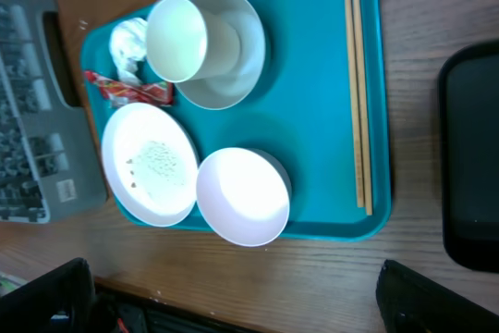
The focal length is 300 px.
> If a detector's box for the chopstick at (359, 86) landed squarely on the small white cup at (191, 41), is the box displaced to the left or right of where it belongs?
left
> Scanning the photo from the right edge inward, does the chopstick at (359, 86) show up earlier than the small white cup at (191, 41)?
yes
